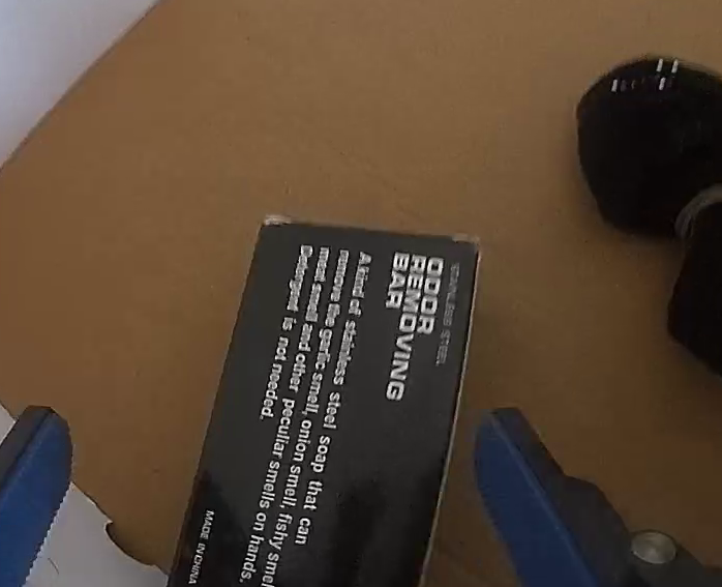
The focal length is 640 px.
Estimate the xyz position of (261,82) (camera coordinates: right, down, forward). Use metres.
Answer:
(-0.036, -0.078, 0.225)

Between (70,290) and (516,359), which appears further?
(70,290)

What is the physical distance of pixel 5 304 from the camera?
0.679 ft

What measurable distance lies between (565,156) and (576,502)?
0.14m

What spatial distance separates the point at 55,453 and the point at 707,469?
16.3 centimetres

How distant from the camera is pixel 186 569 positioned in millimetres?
133

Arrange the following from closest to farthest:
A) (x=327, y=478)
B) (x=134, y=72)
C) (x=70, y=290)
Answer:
(x=327, y=478)
(x=70, y=290)
(x=134, y=72)

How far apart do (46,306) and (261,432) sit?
110mm

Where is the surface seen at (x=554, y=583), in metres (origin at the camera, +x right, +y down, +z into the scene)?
(0.029, 0.042, 0.083)

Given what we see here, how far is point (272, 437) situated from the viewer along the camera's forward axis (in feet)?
0.46

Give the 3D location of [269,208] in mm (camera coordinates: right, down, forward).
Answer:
(-30, -28, 205)

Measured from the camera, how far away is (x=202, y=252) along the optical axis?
0.666 ft

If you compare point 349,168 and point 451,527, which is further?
point 349,168

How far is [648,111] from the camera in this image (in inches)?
6.55

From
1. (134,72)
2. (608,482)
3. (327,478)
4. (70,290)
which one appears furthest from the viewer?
(134,72)

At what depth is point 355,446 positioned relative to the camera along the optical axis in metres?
0.14

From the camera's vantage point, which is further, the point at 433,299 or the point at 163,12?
the point at 163,12

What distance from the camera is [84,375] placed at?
0.19 metres

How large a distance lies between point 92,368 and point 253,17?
0.496 ft

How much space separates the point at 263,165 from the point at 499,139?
0.08m

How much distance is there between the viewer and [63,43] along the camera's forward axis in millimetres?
225

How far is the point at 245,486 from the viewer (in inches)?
5.45
